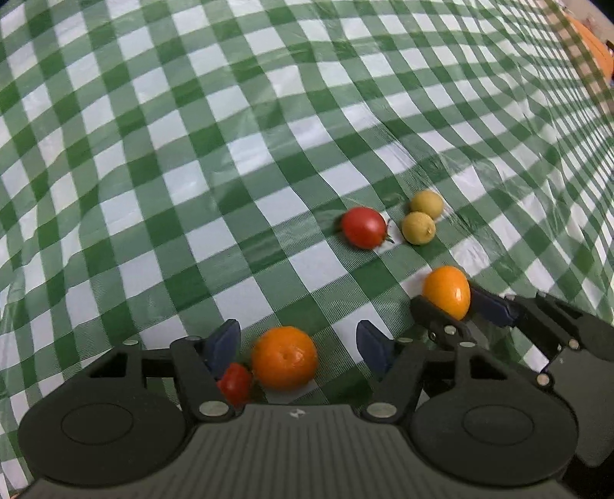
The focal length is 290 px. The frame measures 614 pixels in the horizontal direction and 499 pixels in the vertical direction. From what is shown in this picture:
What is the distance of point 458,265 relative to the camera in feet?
0.686

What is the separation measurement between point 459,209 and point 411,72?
187 mm

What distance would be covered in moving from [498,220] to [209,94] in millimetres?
302

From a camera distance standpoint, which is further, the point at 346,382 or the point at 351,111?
the point at 351,111

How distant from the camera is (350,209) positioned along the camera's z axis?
211 millimetres

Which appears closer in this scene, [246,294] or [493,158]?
[246,294]

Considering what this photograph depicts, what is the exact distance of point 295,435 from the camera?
0.170 feet

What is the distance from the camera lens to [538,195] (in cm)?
23.4

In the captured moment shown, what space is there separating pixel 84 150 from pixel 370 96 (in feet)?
0.995

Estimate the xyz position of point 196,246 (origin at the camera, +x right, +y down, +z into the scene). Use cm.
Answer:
(-7.9, -0.8, 20.8)

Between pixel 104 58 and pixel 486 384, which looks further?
pixel 104 58

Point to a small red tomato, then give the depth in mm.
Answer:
(235, 384), 152 mm

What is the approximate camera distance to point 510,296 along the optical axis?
0.512 ft

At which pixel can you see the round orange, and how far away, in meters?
(285, 358), 0.152 meters

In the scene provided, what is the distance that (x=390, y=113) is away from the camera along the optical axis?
27.0 centimetres

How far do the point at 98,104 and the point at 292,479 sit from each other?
32.2 centimetres

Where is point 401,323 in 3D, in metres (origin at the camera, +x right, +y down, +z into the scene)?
(0.072, 0.047, 0.189)

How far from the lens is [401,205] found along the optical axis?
23.3 centimetres

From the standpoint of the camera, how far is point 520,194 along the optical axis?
23.6 cm
